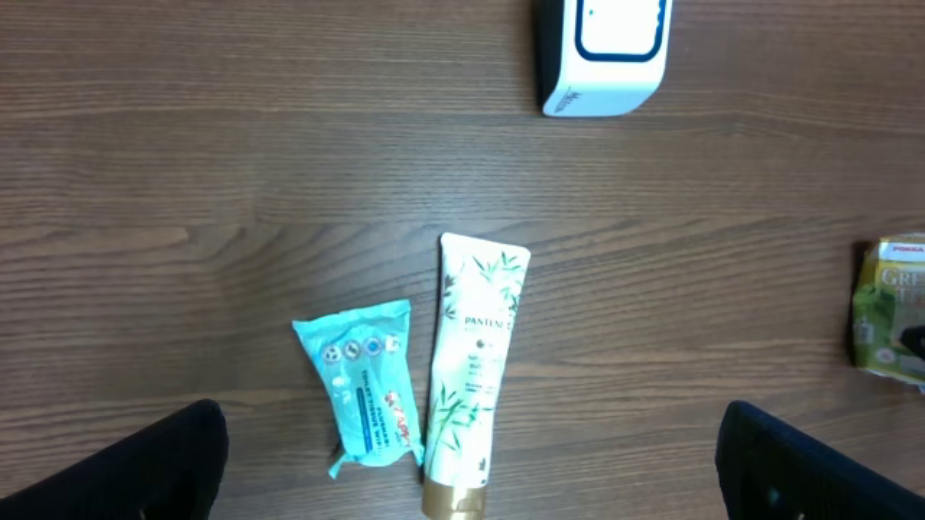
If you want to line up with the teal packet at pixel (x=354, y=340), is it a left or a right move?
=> Looks like left.
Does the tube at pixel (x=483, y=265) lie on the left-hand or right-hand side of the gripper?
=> From what I can see, right.
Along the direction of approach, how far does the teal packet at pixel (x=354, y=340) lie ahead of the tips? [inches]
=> I'd say 9 in.
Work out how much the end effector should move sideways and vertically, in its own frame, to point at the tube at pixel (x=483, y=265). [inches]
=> It's 1 in right and 4 in down.
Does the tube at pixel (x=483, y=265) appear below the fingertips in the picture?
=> No.
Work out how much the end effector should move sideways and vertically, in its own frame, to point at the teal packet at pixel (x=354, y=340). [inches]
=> Go 3 in left and 5 in down.
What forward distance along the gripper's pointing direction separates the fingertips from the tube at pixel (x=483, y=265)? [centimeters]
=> 26 cm.
